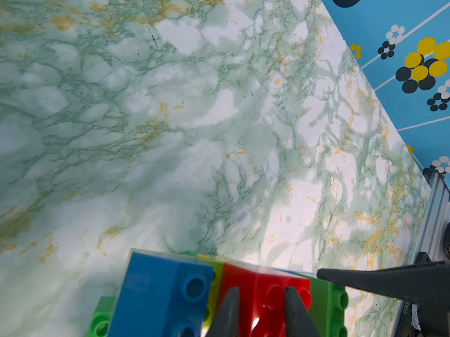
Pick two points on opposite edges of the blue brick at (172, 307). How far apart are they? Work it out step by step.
Real size ≈ 3.8 cm
Edges: (118, 296), (204, 315)
Apparent size = √((204 − 118)² + (315 − 296)²) = 88 px
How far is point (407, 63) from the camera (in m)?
0.427
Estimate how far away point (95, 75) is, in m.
0.191
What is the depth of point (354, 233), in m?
0.325
